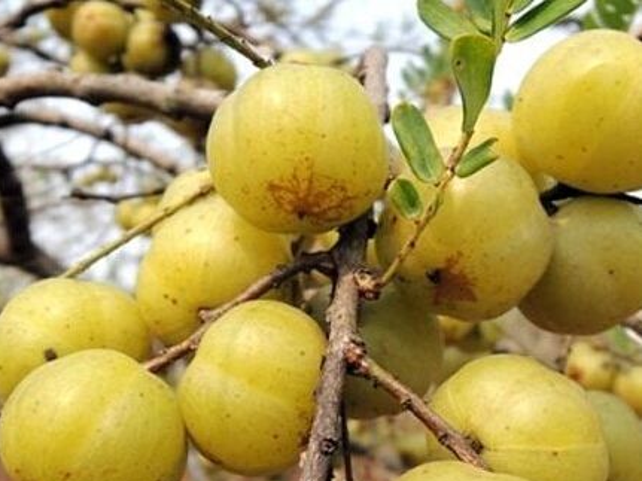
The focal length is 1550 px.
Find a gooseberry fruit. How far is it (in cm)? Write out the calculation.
Location: (94, 438)
Edges: (6, 404), (182, 474)
Apparent size = √((182 - 6)² + (474 - 404)²) = 189 px
Physical size ≈ 2.9 cm
Depth = focal length · physical size / apparent size = 1550 · 2.9 / 189 = 23.8 cm
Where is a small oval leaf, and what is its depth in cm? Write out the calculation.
Location: (472, 73)
Edges: (471, 131), (474, 34)
Apparent size = √((474 - 471)² + (131 - 34)²) = 97 px
Physical size ≈ 1.4 cm
Depth = focal length · physical size / apparent size = 1550 · 1.4 / 97 = 22.4 cm
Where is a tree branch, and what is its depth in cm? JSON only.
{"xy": [326, 392], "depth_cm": 21.6}
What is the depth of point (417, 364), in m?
0.26
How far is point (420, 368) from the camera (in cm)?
26.5
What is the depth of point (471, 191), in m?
0.25
